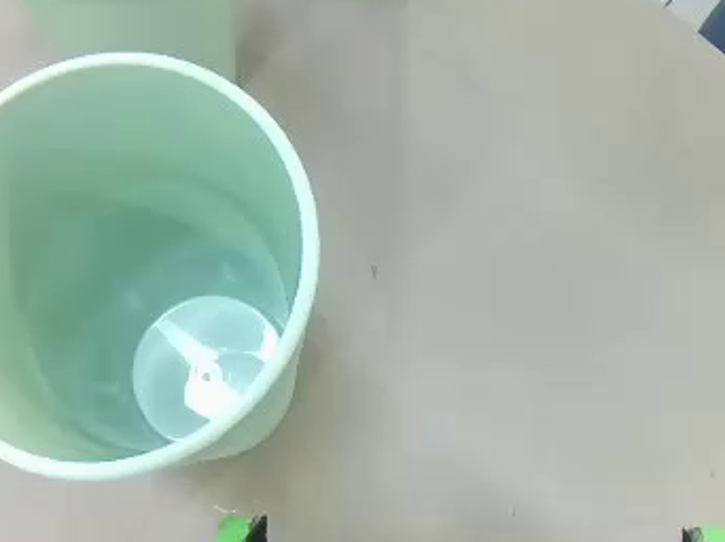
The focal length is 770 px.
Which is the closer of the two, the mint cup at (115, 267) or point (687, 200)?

the mint cup at (115, 267)

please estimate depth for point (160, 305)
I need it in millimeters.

291 mm

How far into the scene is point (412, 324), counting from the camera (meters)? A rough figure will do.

0.31 m

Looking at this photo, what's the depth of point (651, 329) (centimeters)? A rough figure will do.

31 cm

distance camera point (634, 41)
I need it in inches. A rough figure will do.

14 in

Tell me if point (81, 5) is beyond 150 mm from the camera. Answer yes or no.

yes

